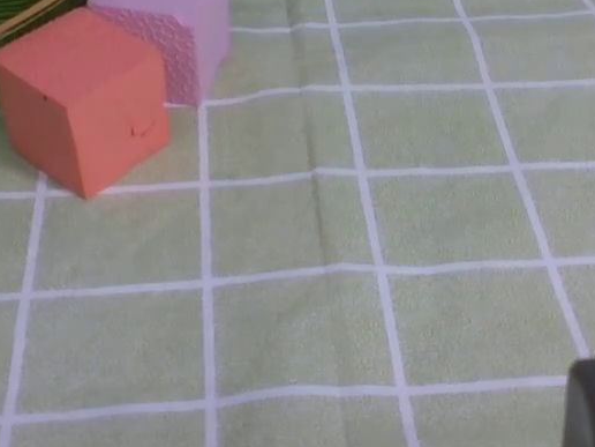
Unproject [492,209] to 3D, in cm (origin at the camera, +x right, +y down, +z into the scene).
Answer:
(6.2, -0.4, 33.0)

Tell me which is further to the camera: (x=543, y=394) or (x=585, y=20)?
(x=585, y=20)

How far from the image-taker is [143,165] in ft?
1.12

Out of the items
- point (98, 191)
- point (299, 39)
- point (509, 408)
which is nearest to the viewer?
point (509, 408)

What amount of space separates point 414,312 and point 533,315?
0.112 feet

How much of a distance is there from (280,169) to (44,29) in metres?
0.09

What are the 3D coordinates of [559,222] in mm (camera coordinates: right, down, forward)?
(82, 0, 327)

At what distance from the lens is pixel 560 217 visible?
328 mm

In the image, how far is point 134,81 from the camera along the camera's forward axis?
31.9 centimetres

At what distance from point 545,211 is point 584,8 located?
12.3 cm

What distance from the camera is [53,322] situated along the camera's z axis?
29.5cm

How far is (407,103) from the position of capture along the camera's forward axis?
1.210 ft

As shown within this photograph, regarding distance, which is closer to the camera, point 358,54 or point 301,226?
point 301,226

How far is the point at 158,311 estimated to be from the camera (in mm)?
298

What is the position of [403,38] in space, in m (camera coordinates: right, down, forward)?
(0.040, -0.071, 0.397)

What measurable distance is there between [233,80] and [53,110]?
8.5cm

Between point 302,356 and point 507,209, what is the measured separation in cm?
8.8

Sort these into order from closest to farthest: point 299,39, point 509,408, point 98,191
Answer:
point 509,408 < point 98,191 < point 299,39

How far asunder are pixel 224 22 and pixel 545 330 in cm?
15.9

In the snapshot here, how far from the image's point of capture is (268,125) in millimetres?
358

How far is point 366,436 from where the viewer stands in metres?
0.27

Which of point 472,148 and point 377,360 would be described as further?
point 472,148

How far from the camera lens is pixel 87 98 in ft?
1.01
